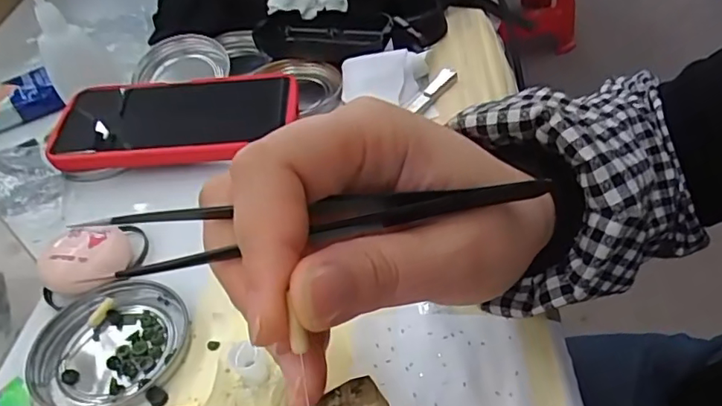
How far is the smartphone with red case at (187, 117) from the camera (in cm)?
38.8
